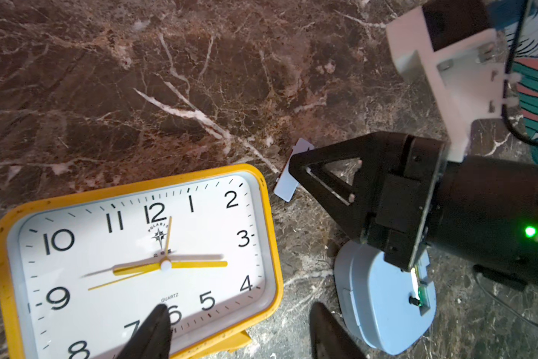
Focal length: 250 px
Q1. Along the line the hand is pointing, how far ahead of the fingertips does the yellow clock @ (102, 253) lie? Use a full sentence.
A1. The approach depth from the fingertips to the yellow clock is about 4.4 cm.

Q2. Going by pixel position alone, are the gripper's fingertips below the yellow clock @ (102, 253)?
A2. Yes.

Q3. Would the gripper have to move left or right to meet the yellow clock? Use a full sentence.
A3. In this image, the yellow clock sits on the gripper's left.

